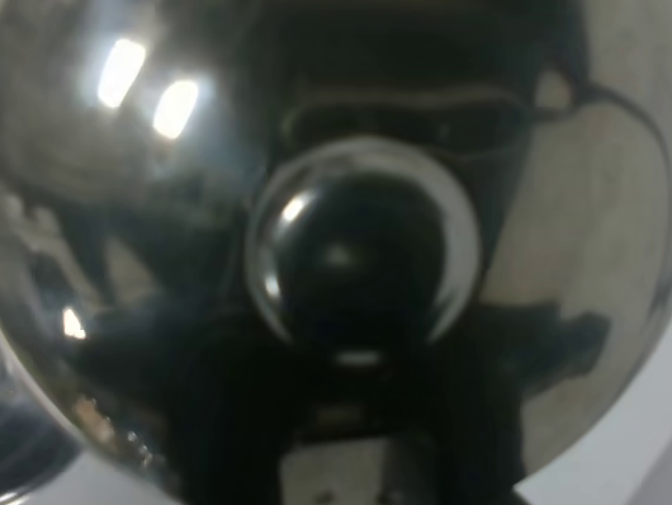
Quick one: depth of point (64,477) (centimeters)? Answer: about 25 centimeters
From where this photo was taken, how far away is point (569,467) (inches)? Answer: about 15 inches
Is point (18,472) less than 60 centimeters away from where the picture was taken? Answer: yes
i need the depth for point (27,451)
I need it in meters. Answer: about 0.24 meters
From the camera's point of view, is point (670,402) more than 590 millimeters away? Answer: no
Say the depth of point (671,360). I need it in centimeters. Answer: about 37 centimeters
